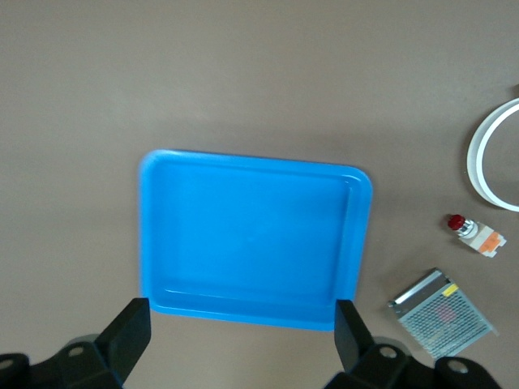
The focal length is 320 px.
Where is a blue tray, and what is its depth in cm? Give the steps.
Pixel: (251, 239)
Edges: (140, 228), (361, 251)
Size in the image = √((361 − 140)² + (251 − 228)²) = 222 px
Actual size ≈ 33.8 cm
Distance from the camera = focal length × actual size ÷ size in the image = 320 × 33.8 ÷ 222 = 48.7 cm
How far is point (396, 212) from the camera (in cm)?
47.9
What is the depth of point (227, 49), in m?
0.434
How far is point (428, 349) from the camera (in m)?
0.496
